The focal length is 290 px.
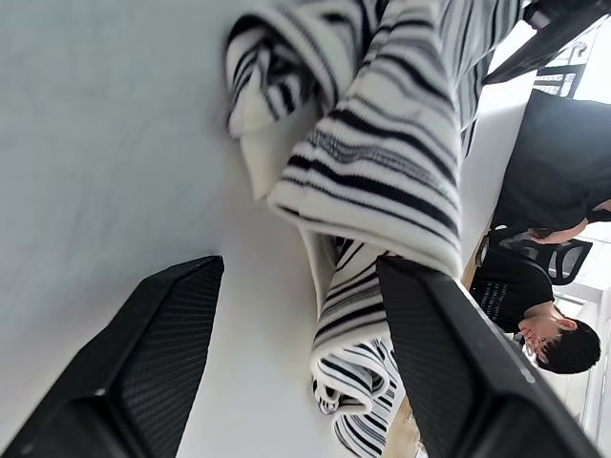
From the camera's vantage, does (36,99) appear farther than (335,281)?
No

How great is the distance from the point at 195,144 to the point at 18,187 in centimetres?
4.1

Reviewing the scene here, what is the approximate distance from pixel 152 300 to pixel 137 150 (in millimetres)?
39

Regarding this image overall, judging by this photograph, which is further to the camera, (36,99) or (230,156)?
(230,156)

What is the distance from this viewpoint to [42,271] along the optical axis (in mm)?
68

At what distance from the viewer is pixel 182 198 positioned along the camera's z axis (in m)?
0.087

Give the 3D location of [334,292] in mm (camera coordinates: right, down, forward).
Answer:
(13, 20, 123)

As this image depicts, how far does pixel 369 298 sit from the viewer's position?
0.106 meters

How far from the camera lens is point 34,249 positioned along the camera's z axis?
0.066m

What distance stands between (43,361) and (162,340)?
38 millimetres

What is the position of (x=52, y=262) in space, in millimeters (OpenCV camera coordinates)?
(-60, 4, 69)

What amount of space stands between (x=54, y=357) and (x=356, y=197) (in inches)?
3.59

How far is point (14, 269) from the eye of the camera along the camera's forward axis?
6.4cm

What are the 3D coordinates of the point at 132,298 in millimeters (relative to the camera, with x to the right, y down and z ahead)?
(-43, 13, 72)

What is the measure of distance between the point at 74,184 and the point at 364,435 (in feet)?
0.734

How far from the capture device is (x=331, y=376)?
14.7 centimetres

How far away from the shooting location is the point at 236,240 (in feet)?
0.330

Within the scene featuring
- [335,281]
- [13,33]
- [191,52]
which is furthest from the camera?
[335,281]

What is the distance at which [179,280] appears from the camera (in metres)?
0.073

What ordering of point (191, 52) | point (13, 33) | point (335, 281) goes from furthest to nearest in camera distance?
point (335, 281) → point (191, 52) → point (13, 33)

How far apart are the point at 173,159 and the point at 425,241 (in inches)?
2.87

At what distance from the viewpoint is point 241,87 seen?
0.085m

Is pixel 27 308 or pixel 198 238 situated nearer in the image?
pixel 27 308
